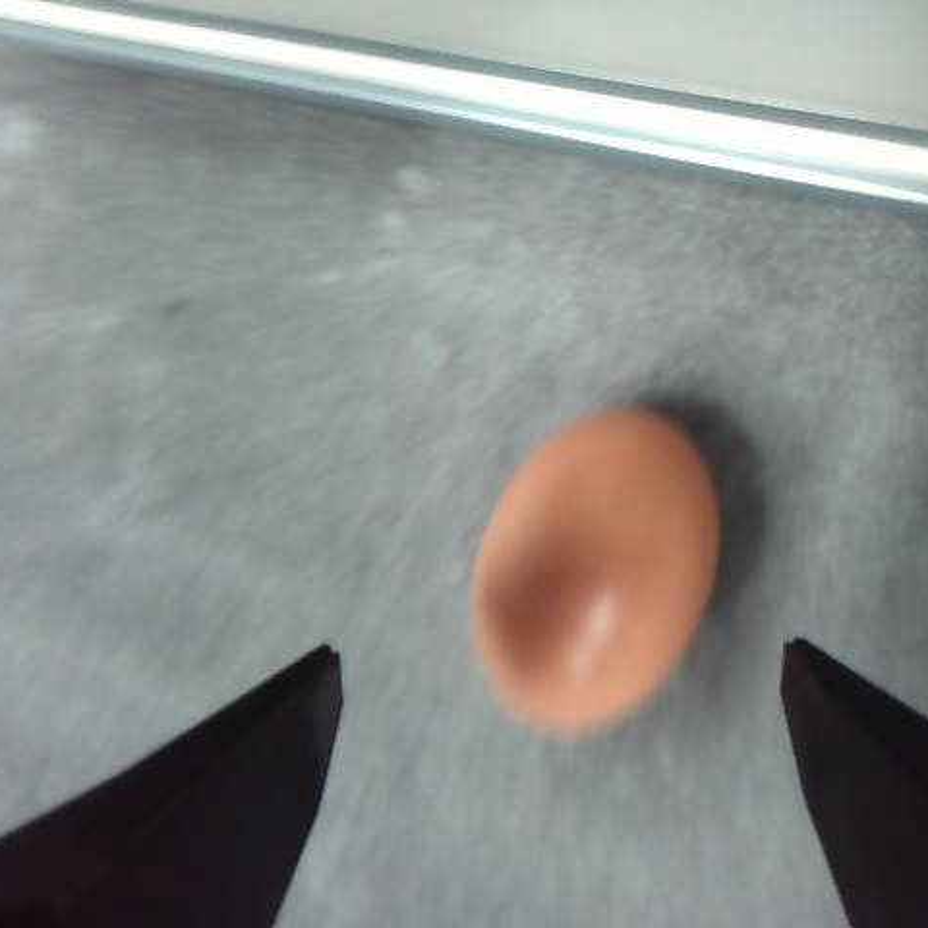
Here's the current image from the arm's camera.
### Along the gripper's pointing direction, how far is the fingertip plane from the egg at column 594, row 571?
Approximately 2.7 centimeters.

